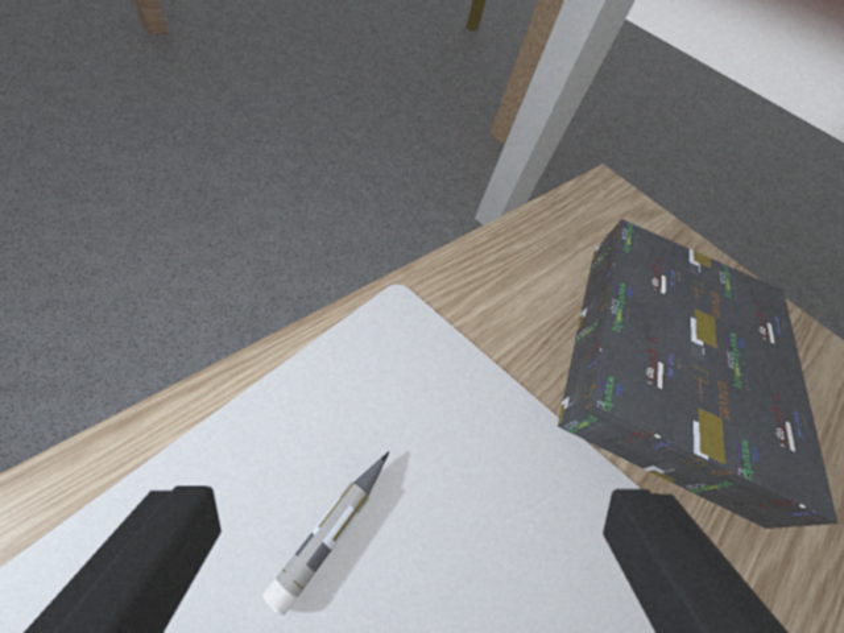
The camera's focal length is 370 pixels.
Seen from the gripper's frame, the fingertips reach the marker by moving 61mm left, 141mm down and 112mm forward.
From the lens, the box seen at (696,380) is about 318mm away.
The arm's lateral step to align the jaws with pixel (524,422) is 94mm right.
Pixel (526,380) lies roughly 287mm from the fingertips.
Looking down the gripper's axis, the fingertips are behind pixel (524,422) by 212mm.
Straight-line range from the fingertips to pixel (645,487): 320mm.
